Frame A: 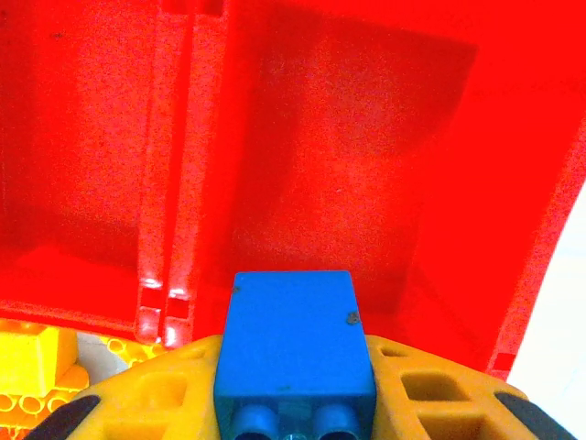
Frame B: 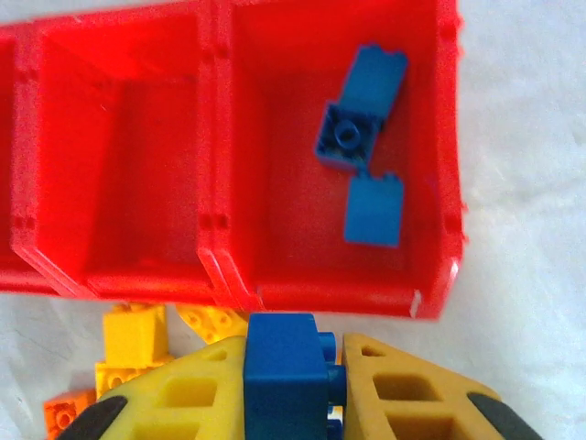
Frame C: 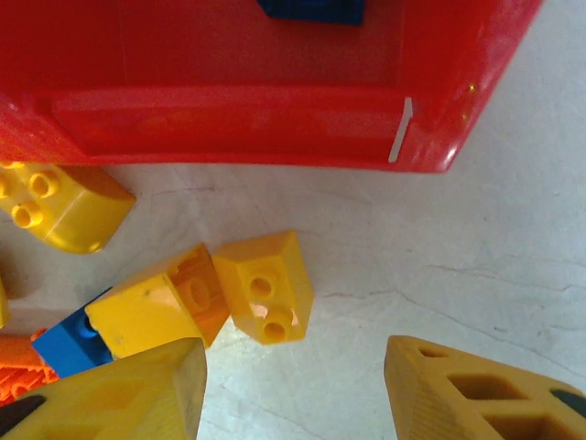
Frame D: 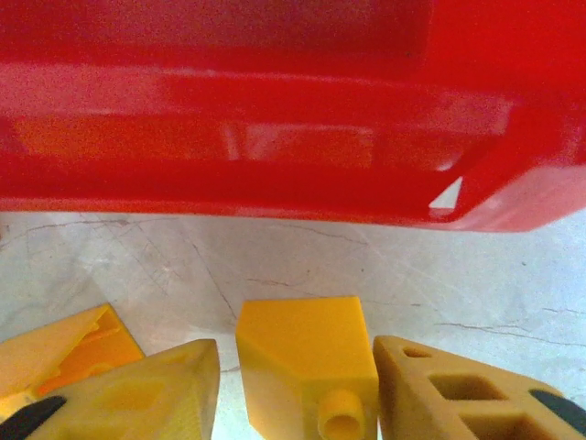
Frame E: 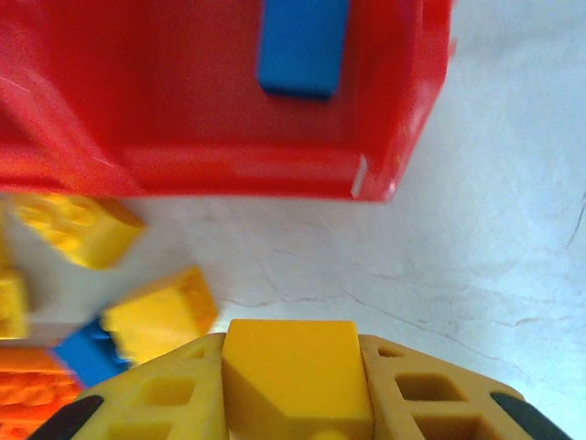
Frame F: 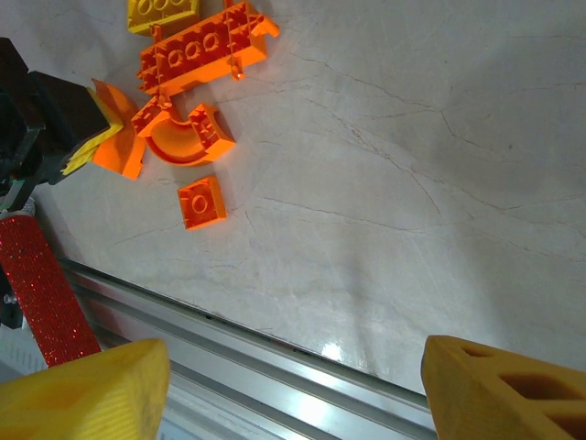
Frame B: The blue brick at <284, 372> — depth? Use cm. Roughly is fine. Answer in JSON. {"result_cm": 7}
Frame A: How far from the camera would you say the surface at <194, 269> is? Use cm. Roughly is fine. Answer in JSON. {"result_cm": 11}
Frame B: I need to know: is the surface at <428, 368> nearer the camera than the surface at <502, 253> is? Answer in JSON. {"result": true}
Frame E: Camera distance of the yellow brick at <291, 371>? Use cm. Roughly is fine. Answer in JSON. {"result_cm": 7}
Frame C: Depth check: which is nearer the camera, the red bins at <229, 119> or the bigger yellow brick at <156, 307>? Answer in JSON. {"result": "red bins"}
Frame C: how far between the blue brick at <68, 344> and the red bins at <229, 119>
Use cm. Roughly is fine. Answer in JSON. {"result_cm": 11}
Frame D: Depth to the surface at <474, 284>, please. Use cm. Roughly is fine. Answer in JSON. {"result_cm": 9}
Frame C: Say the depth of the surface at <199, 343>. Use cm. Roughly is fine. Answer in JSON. {"result_cm": 9}
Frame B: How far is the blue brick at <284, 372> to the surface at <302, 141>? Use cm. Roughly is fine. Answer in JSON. {"result_cm": 20}
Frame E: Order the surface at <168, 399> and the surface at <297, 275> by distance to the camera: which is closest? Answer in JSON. {"result": "surface at <168, 399>"}
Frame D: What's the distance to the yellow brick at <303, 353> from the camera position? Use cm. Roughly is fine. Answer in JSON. {"result_cm": 8}
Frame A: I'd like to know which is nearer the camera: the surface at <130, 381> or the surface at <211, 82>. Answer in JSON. {"result": "surface at <130, 381>"}
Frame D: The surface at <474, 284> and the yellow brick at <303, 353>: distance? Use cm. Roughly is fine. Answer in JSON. {"result_cm": 5}
